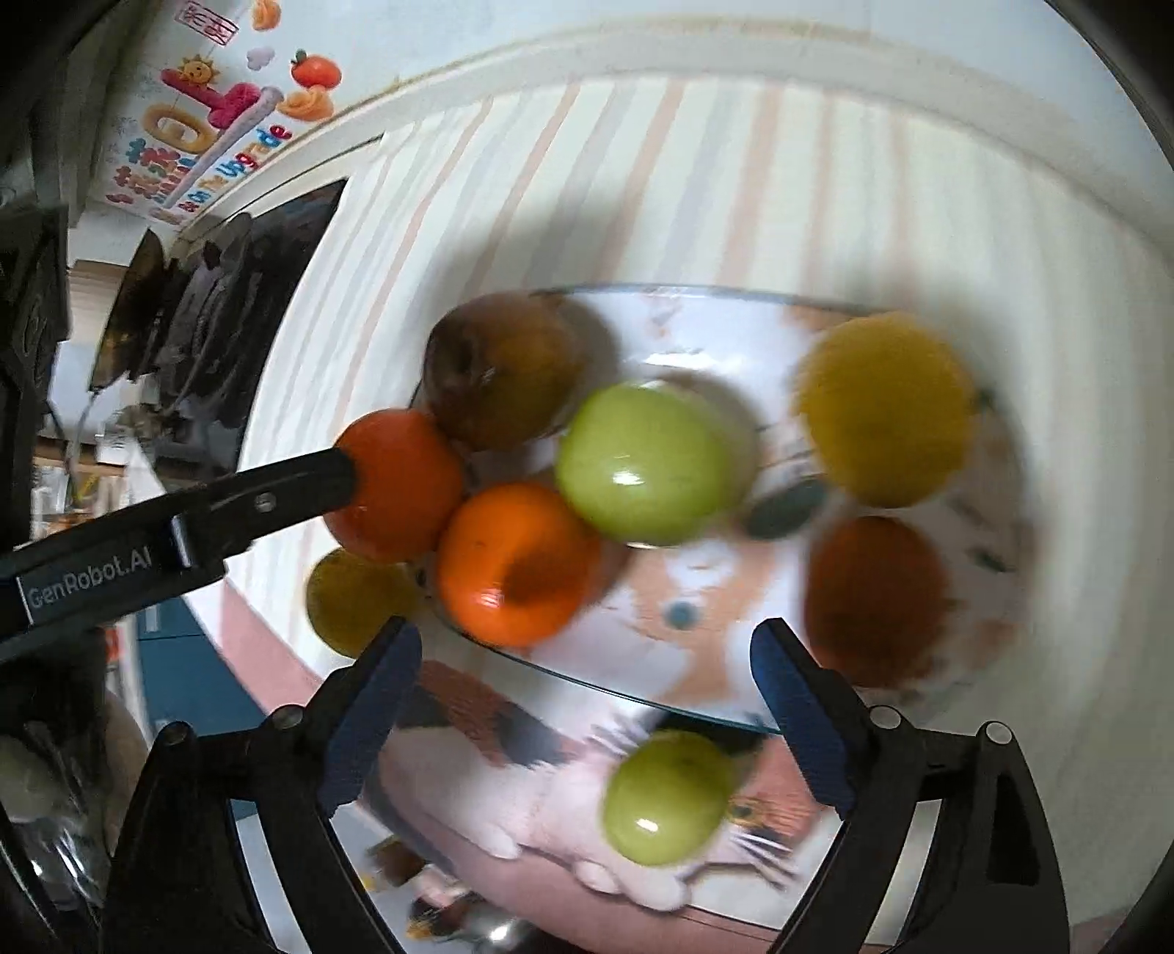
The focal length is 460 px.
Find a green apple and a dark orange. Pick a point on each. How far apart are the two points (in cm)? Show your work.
Green apple: pixel (646, 459), depth ≈ 13.4 cm
Dark orange: pixel (409, 492), depth ≈ 15.8 cm
Gap across the image ≈ 8.3 cm
Depth gap = 15.8 − 13.4 = 2.4 cm
Straight-line distance = √(gap across the image² + depth gap²) = √(8.3² + 2.4²) = 8.6 cm
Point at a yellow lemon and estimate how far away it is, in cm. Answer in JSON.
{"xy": [886, 395], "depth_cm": 10.2}
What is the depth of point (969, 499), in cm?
12.9
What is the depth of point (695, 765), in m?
0.14
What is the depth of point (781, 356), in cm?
16.1
